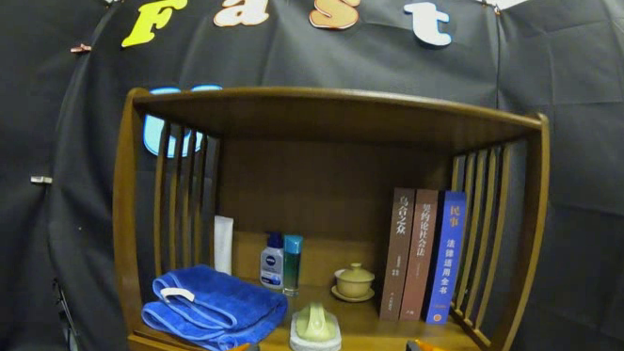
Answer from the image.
[request] From where the camera stands, is the surface at x=591, y=275 or the surface at x=143, y=50 closer? Reply in plain English.
[reply] Of the two, the surface at x=591, y=275 and the surface at x=143, y=50, the one nearest the camera is the surface at x=591, y=275.
[request] What distance separates the surface at x=376, y=82 from the camera? Reply in plain English.
[reply] The camera is separated from the surface at x=376, y=82 by 107.4 centimeters.
[request] What distance separates the surface at x=185, y=216 from the camera? Reply in plain English.
[reply] The surface at x=185, y=216 appears at a camera distance of 54.4 centimeters.
[request] i need the depth for the surface at x=539, y=167
Reply in plain English.
[reply] The surface at x=539, y=167 sits 30.7 centimeters from the camera.
[request] From this vantage point, how far off is the surface at x=278, y=135? Reply in plain English.
[reply] Along the camera's viewing axis, the surface at x=278, y=135 is 63.1 centimeters out.
